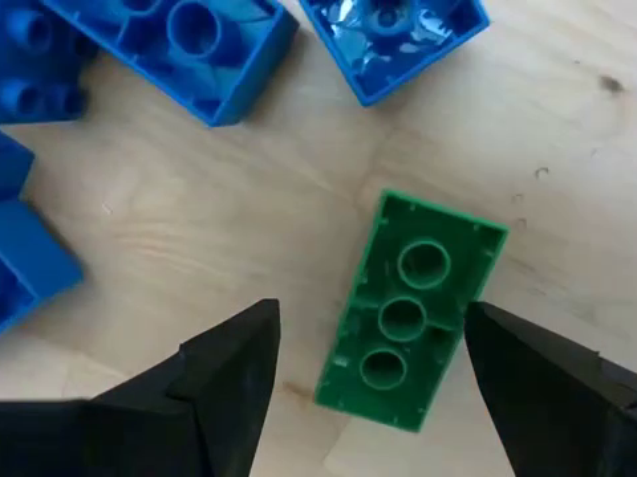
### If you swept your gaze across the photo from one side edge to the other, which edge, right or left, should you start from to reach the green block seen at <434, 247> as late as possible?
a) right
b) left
b

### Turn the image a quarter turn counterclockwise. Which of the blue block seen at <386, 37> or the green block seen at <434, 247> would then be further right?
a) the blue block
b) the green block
b

